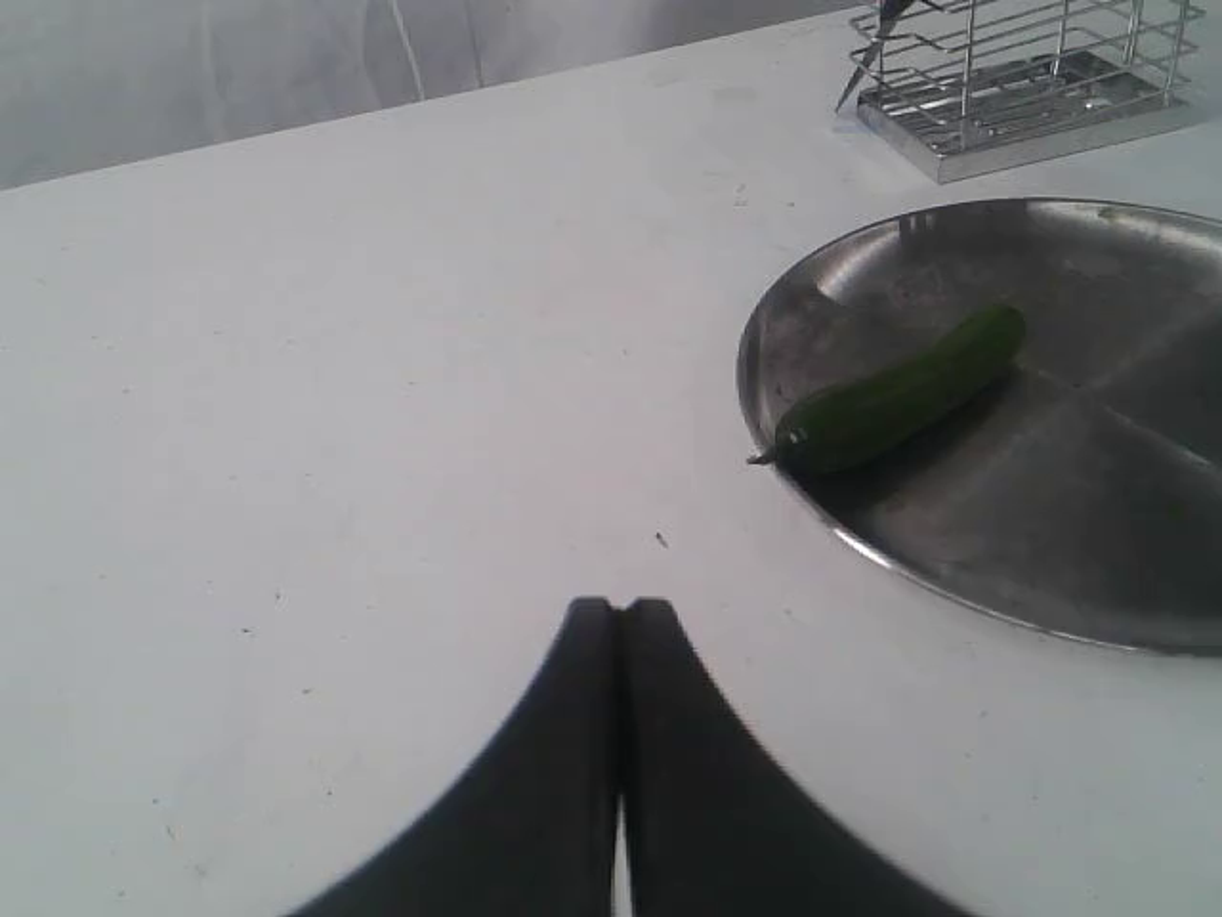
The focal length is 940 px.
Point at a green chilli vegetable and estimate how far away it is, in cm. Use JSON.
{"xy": [898, 394], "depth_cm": 32.9}
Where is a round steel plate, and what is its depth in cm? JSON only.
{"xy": [1072, 514], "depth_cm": 30.8}
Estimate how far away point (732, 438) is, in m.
0.352
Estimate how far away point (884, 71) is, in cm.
61.7
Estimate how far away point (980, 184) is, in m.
0.500
